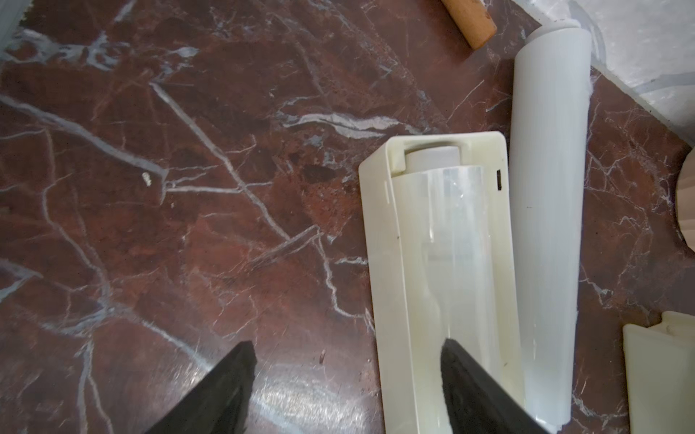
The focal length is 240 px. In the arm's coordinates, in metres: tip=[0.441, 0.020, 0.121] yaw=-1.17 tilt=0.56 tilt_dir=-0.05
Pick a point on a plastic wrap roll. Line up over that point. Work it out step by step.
Plastic wrap roll: at (554, 60)
Going straight down, the gripper lands at: (312, 285)
Offset right in the image ≈ 0.201 m
Offset up in the image ≈ 0.177 m
Image right, in the arm's axes = (cos(yaw), sin(yaw)) = (cos(-1.17), sin(-1.17)) = (0.390, -0.921)
Image up, in the arm's axes = (-sin(yaw), cos(yaw)) = (0.921, 0.390)
Move = offset right · image right + offset up · image up = 0.201 · (0.390, -0.921) + 0.177 · (0.921, 0.390) = (0.241, -0.116) m
Goal = tip + move = (0.441, 0.020) + (0.241, -0.116) = (0.682, -0.096) m
Length of the move = √(0.241² + (-0.116)²) = 0.267 m
Lined up already (within 0.02 m)? 0.267 ≥ 0.02, so no
